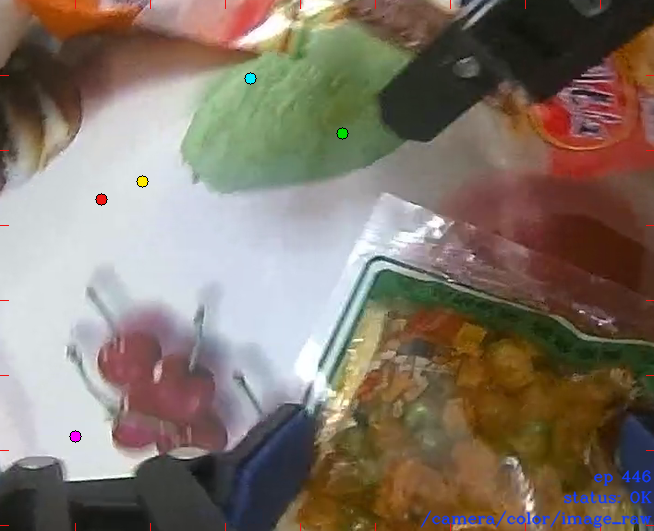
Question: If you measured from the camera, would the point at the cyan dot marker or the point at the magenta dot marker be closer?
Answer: The point at the magenta dot marker.

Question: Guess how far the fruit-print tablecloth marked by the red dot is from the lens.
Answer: 218 millimeters.

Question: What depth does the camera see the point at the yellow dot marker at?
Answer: 221 millimeters.

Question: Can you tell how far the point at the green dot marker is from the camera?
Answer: 226 millimeters.

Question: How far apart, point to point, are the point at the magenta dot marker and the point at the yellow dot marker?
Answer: 87 millimeters.

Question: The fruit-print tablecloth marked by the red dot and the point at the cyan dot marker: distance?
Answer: 71 millimeters.

